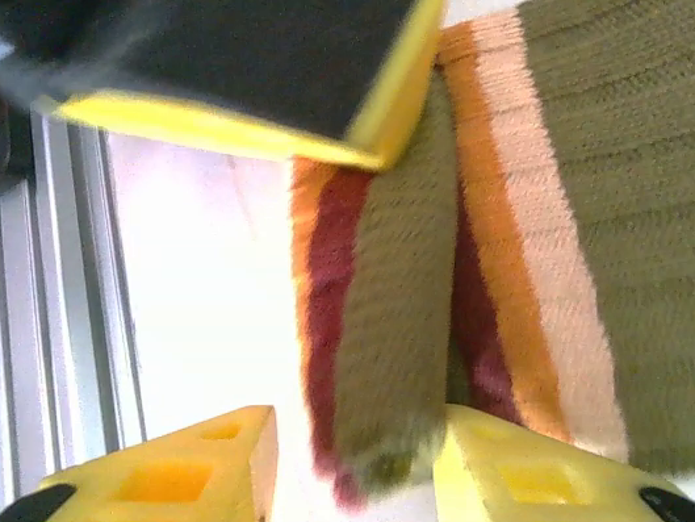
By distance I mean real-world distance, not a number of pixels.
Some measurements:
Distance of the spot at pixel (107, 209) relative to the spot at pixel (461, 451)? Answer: 15.7 cm
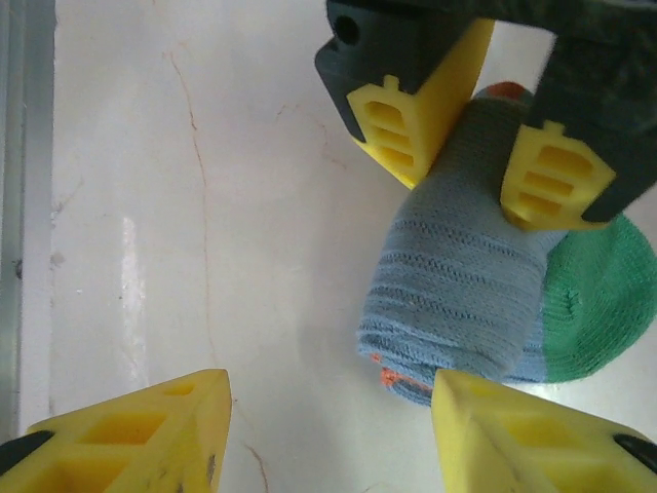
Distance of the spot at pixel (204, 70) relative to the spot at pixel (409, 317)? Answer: 13.2 cm
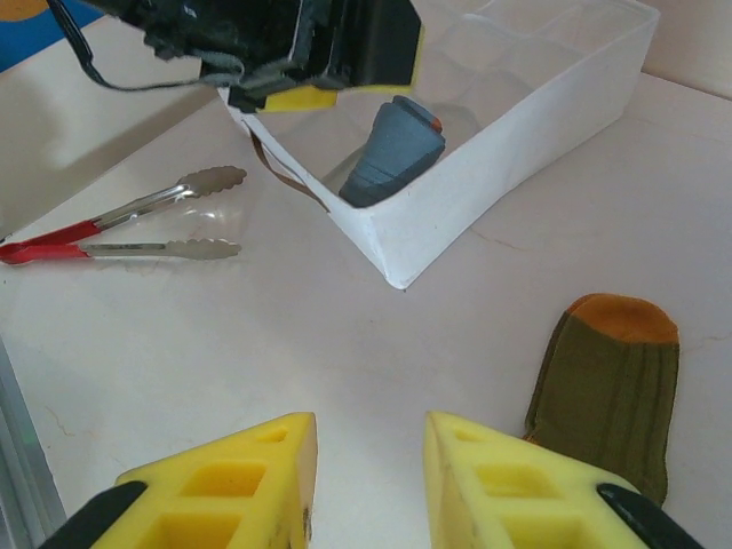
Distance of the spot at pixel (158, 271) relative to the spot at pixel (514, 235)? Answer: 36.1 cm
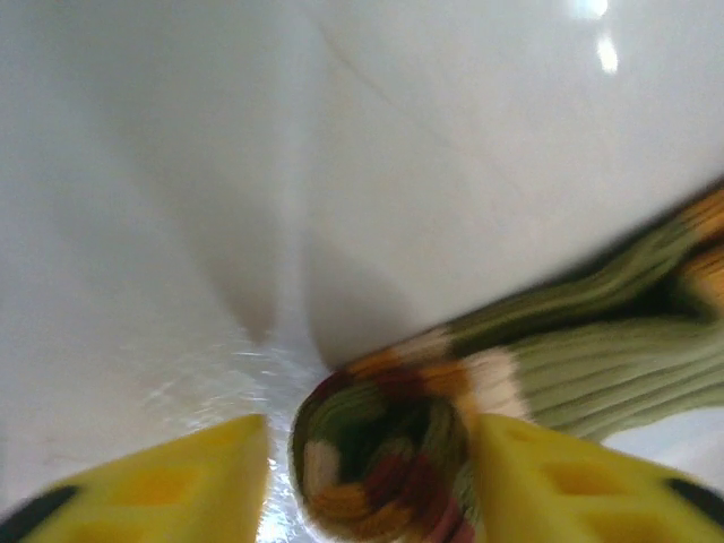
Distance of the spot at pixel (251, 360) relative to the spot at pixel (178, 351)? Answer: 1.4 cm
